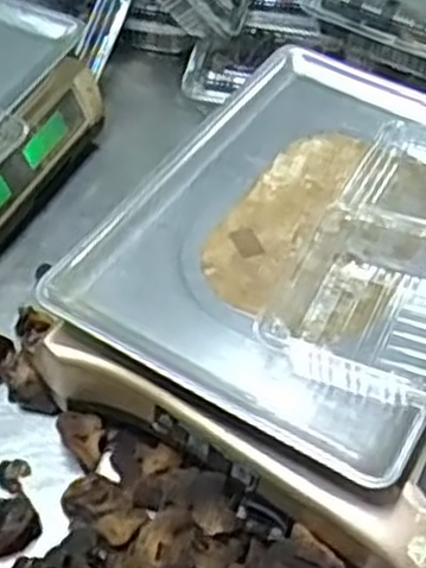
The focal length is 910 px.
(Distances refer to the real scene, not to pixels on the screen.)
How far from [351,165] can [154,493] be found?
27.8 centimetres

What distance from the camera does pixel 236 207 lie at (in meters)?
0.656

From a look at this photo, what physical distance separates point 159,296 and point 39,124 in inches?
9.72

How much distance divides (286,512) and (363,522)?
0.049m

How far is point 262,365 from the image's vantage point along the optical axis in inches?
22.15

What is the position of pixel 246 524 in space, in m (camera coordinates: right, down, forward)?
(0.021, 0.151, 0.589)

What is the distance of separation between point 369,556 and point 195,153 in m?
0.310

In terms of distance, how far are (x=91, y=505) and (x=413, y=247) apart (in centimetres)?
27.3

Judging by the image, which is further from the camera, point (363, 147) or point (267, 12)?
point (267, 12)

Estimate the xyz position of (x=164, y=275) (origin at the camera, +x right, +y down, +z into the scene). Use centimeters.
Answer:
(-3.2, -0.6, 61.2)

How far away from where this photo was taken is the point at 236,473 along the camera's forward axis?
1.884 ft

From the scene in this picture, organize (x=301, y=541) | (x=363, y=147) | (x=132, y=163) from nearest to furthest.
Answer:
(x=301, y=541) → (x=363, y=147) → (x=132, y=163)

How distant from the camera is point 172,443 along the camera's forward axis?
24.26 inches

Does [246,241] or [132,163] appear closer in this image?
[246,241]

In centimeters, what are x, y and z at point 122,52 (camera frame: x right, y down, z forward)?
(-9.5, -24.3, 95.0)

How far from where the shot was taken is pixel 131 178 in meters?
0.851

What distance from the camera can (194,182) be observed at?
660mm

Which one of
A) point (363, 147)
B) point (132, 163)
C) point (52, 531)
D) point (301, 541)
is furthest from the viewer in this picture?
point (132, 163)

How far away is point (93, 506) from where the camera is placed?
596 mm

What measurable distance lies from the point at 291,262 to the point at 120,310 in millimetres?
124

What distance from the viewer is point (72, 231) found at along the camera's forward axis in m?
0.783

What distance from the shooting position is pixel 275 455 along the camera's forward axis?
55.5cm

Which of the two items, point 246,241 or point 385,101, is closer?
point 246,241
